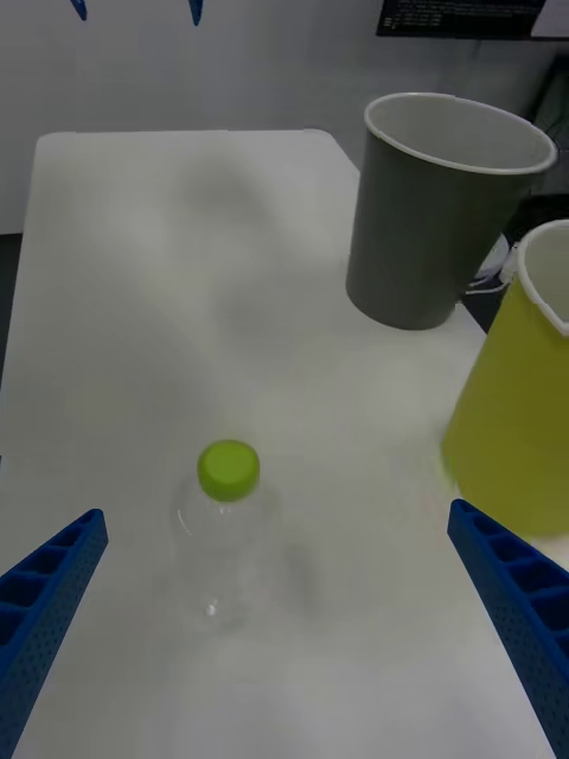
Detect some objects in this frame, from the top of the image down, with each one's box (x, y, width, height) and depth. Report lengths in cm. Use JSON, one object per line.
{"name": "black monitor", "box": [377, 0, 192, 39], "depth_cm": 142.8}
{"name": "gray bucket", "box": [346, 94, 211, 236], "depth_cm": 44.7}
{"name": "yellow bucket", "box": [442, 219, 127, 316], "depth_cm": 38.3}
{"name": "clear plastic bottle", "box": [172, 440, 102, 186], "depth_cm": 24.1}

